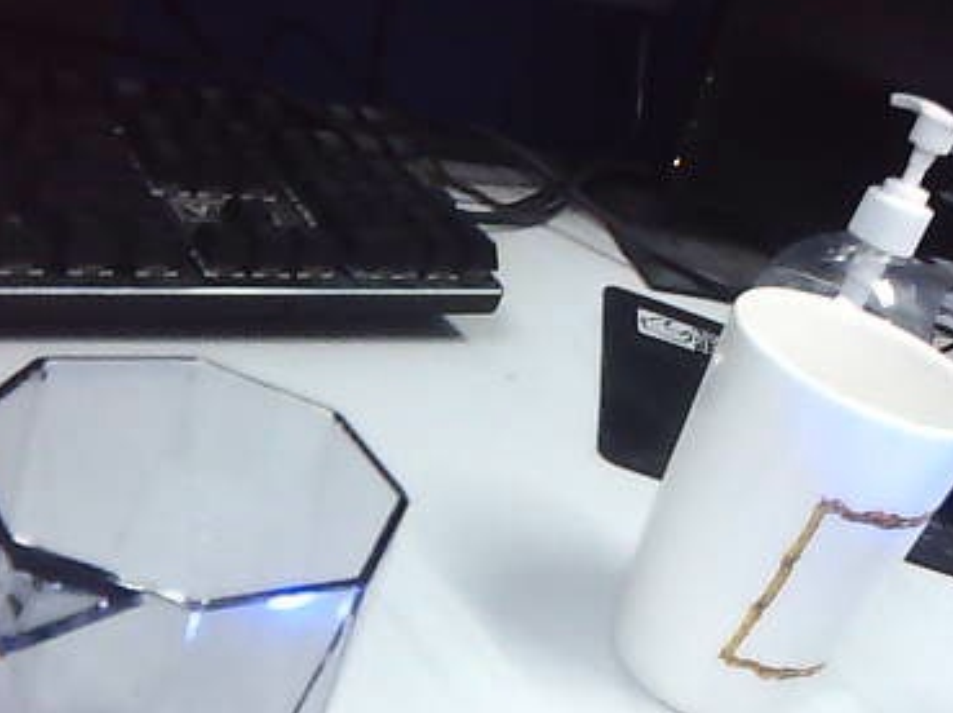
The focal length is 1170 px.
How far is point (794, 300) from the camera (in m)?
0.361
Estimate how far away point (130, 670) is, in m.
0.196
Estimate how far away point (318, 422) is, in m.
0.245
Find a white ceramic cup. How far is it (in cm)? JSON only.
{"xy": [830, 432], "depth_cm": 31.1}
